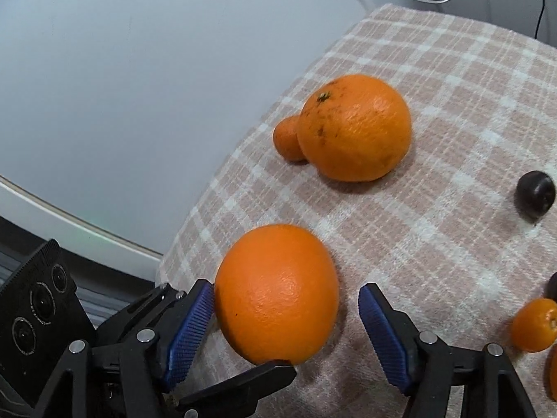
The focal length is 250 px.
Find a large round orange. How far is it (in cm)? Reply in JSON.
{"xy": [277, 280], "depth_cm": 9.8}
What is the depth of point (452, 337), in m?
0.09
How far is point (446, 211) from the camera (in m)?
0.12
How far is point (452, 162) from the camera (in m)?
0.12
